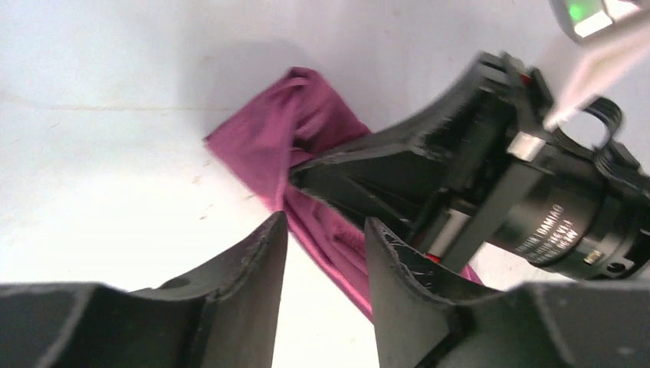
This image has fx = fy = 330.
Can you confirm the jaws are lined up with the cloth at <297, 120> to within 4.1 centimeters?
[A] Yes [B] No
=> [A]
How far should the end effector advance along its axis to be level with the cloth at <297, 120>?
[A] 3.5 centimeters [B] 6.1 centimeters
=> [B]
